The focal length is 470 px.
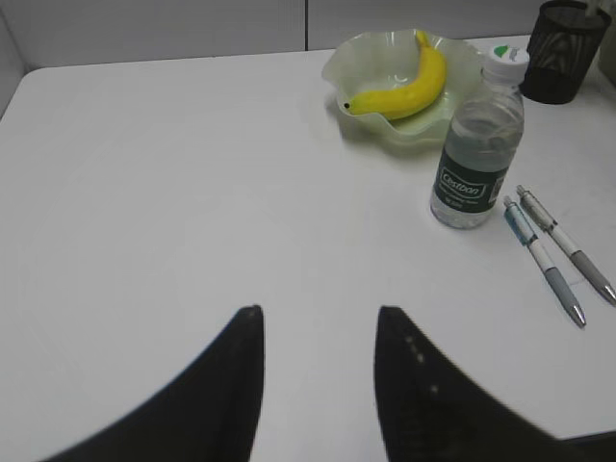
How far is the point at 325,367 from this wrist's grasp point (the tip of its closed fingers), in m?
0.262

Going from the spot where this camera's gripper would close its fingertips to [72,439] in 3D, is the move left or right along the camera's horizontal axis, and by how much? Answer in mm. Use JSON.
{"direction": "left", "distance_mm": 166}

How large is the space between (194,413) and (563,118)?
635 mm

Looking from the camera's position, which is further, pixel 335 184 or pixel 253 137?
pixel 253 137

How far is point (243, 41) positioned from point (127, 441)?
0.685 m

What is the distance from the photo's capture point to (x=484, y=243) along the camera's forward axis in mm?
454

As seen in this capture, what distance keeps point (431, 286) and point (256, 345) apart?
33.9cm

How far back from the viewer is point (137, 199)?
49.3 centimetres

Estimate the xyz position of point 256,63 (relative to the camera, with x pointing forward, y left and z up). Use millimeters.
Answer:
(683, 73, 220)

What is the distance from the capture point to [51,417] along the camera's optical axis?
34.3cm

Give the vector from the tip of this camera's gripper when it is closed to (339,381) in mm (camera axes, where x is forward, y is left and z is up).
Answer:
(240, -22, -90)

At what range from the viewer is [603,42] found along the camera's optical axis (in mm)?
661

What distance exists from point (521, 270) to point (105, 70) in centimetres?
58.8

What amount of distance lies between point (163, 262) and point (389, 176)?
25.2cm

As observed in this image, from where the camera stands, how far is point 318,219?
1.556ft

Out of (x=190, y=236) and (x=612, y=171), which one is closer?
(x=190, y=236)

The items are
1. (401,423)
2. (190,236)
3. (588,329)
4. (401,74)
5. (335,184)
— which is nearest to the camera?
(401,423)

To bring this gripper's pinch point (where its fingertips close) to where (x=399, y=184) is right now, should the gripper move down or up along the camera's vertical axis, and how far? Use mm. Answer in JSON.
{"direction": "up", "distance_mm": 69}

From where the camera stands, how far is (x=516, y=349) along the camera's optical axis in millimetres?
378

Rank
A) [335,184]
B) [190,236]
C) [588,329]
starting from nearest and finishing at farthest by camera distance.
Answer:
[588,329], [190,236], [335,184]

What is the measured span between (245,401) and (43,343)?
354 millimetres

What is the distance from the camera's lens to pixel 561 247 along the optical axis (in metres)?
0.450

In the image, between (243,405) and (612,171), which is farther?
(612,171)

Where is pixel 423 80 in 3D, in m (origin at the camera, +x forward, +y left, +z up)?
(0.584, -0.144, 0.167)

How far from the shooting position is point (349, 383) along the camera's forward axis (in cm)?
35.9

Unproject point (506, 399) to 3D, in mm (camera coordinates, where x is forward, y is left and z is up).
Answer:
(351, -147, -135)

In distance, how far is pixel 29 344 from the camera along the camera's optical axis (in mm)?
382
